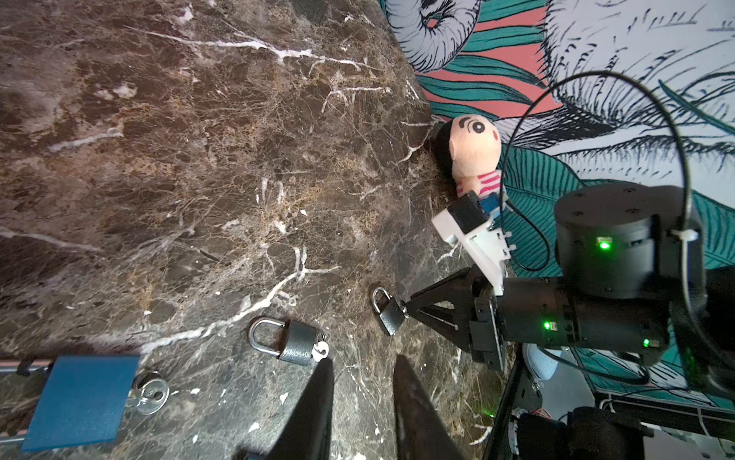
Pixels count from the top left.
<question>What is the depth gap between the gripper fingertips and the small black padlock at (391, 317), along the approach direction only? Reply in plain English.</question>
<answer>6.4 inches forward.</answer>
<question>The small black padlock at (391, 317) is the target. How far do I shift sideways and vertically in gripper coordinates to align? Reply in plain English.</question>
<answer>It's 1.6 inches to the right and 5.6 inches down.</answer>
